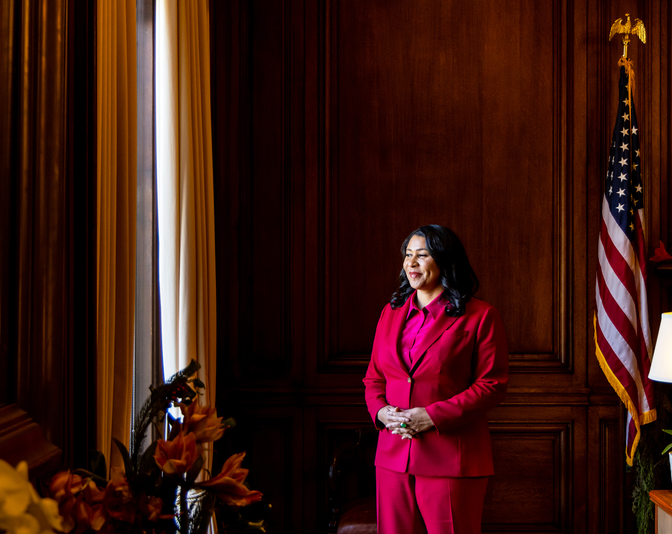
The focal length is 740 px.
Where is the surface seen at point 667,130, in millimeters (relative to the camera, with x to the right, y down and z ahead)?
(1822, -754, 4154)

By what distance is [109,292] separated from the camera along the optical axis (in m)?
1.79

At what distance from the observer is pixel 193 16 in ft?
9.69

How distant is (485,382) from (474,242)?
4.59ft

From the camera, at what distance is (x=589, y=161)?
4.13 m

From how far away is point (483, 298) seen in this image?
13.6ft

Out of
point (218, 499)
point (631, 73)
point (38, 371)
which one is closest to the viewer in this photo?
point (218, 499)

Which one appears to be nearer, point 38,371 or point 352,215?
point 38,371

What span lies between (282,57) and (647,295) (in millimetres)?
2361

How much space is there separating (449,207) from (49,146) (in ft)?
9.85

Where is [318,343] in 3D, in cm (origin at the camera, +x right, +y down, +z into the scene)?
(-10, 42, 411)

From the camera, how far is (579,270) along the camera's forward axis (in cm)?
411

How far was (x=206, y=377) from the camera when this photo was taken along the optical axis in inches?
120

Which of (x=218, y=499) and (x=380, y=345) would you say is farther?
(x=380, y=345)

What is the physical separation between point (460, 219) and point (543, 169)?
1.76ft

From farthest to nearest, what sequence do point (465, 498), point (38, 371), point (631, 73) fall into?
point (631, 73)
point (465, 498)
point (38, 371)

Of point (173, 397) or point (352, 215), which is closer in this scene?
point (173, 397)

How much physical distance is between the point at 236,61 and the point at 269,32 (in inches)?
9.9

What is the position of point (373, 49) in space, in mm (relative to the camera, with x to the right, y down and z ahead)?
(210, -1223, 4154)

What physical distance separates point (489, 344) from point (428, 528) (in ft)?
2.45

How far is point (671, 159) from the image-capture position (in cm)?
417

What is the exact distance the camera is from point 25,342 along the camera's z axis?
1331 mm

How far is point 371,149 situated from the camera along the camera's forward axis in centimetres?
415
